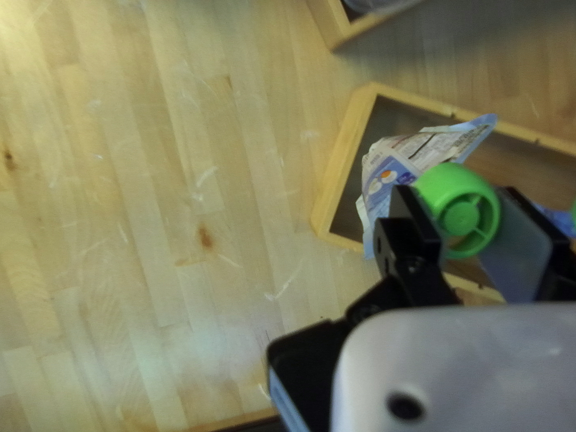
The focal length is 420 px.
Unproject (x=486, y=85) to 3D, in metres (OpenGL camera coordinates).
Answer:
(0.177, 0.117, -0.372)

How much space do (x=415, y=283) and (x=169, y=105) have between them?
299mm

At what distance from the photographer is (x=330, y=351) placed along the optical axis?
3.85 inches

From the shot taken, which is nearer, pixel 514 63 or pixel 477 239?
pixel 477 239

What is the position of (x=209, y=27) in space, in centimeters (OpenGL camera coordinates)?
(-6.4, 15.5, -34.2)

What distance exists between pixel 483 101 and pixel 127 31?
311 mm

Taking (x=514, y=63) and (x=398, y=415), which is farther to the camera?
(x=514, y=63)

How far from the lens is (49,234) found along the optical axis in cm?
36.5

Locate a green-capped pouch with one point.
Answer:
(389, 171)

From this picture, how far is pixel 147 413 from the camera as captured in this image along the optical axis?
0.41m

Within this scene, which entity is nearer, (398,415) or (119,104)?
(398,415)

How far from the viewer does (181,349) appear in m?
0.40

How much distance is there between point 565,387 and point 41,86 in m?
0.39

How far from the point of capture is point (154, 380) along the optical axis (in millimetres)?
404

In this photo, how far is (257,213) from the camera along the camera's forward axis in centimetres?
37.8

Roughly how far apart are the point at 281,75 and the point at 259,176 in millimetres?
88

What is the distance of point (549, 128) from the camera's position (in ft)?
1.27

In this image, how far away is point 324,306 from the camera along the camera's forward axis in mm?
404
